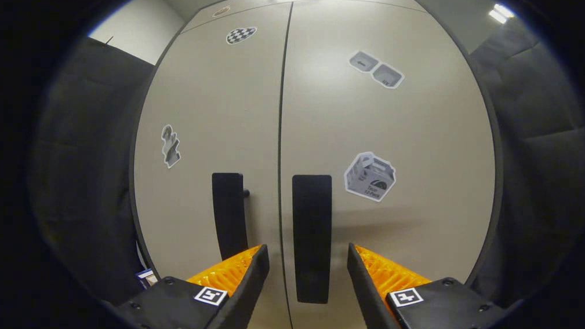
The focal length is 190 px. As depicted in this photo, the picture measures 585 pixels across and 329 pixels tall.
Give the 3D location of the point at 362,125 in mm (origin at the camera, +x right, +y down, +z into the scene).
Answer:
(67, -43, 166)

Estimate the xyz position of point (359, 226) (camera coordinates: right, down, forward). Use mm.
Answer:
(63, 67, 159)

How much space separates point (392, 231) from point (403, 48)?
249mm

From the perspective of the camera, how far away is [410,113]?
15.6cm

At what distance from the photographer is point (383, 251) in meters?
0.151

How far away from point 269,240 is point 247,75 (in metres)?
0.214

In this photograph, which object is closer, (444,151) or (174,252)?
(444,151)

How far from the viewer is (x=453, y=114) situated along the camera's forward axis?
14.3cm

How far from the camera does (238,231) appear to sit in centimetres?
14.7

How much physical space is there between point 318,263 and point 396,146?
141 millimetres

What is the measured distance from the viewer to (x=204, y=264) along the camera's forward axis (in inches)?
7.59

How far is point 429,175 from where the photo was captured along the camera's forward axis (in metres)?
0.147

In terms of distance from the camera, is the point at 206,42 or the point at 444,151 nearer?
the point at 444,151

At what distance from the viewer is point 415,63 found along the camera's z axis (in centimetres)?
15.6

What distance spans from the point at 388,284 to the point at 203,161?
0.215 meters

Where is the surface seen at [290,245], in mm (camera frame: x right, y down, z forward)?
(-4, 92, 172)

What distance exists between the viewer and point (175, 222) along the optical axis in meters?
0.205

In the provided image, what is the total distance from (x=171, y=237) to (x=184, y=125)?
177mm

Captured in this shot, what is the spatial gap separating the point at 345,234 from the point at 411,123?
142 mm

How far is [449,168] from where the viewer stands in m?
0.141
